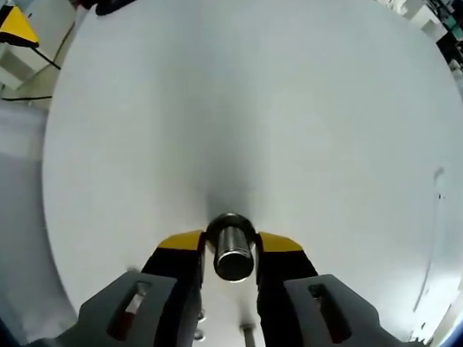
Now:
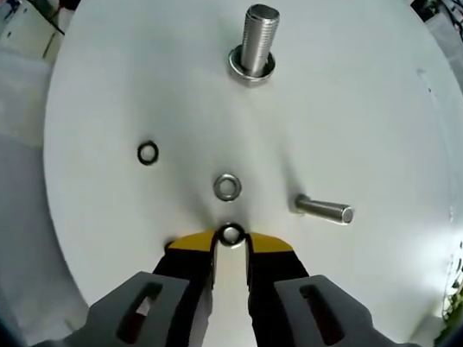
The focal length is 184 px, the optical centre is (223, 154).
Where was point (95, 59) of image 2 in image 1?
[80, 153]
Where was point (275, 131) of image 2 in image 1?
[240, 289]
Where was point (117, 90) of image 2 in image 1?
[103, 210]
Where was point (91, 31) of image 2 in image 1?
[78, 98]
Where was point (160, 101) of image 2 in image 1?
[142, 242]
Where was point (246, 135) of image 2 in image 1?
[214, 288]
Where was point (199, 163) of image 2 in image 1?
hidden
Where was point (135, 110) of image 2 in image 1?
[121, 241]
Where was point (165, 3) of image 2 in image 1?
[154, 85]
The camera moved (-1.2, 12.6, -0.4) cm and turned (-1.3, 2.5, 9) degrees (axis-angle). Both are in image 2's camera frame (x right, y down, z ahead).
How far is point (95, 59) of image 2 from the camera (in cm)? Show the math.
Same point in image 1: (80, 153)
Lens distortion: too large to triangulate
Depth by eye ≈ 14.8 cm
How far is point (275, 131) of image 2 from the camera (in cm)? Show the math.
Same point in image 1: (240, 289)
Lens distortion: too large to triangulate
Depth by eye ≈ 13.3 cm
